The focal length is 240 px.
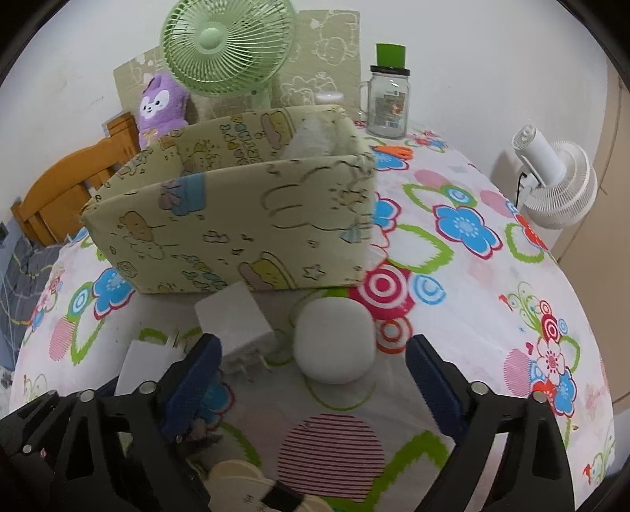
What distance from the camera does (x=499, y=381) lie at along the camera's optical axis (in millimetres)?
115

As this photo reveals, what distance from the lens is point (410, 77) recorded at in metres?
0.398

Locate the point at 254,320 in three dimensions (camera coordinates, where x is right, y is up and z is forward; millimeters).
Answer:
(-34, -30, 137)

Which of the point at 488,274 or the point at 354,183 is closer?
the point at 354,183

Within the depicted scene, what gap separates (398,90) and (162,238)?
1.375 feet

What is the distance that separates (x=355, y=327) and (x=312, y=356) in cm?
3.0

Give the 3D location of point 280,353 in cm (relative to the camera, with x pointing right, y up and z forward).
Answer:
(-2.0, -5.3, 14.6)

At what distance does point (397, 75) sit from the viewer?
294 millimetres

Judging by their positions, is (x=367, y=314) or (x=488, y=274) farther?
(x=488, y=274)

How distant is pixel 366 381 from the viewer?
131 mm

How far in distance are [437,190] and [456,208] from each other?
0.130 feet

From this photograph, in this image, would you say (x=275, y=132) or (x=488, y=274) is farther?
(x=275, y=132)

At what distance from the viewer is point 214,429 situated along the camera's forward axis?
11.3 cm

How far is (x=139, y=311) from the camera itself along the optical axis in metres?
0.171

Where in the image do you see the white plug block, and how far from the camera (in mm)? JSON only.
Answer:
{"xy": [236, 323], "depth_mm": 136}

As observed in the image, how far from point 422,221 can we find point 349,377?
0.565 feet

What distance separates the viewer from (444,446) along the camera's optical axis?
0.097 metres

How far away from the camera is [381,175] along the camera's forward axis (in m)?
0.288
